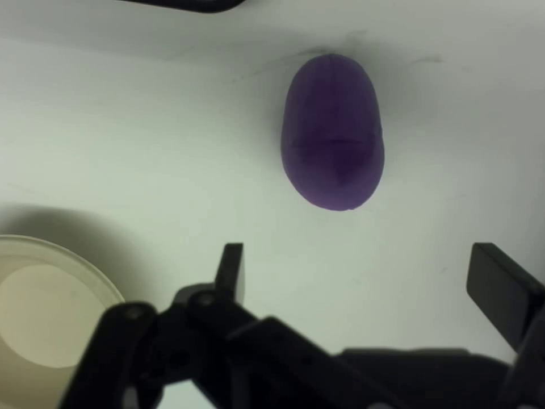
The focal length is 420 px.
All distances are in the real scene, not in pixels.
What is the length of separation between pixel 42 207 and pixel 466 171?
0.29 metres

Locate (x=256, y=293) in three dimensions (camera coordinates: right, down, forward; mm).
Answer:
(-12, 66, 306)

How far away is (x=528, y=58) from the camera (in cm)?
25.7

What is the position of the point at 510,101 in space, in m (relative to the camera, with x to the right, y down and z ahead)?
(0.151, -0.065, 0.265)

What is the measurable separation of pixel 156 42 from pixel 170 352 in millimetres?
204

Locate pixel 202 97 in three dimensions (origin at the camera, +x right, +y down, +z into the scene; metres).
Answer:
(-0.044, -0.068, 0.265)

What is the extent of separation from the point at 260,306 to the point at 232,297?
19.3 cm

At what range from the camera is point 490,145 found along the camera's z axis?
27.3 centimetres

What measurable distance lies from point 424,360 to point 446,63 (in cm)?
21.7

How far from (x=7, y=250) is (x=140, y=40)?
156mm

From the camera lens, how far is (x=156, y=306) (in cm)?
30.9

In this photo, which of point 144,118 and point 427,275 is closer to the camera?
point 144,118

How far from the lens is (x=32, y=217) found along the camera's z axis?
28.9 centimetres

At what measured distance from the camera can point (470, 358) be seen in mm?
95

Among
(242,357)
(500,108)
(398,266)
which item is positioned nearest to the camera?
(242,357)

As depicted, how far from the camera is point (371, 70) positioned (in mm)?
259

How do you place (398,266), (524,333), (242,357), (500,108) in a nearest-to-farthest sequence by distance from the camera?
(242,357) → (524,333) → (500,108) → (398,266)

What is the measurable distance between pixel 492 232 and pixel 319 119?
0.564 feet

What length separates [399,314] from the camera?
310 mm

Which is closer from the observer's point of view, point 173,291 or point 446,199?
point 446,199

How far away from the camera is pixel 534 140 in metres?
0.27

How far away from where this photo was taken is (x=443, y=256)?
0.30 metres

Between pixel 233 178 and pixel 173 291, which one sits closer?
pixel 233 178
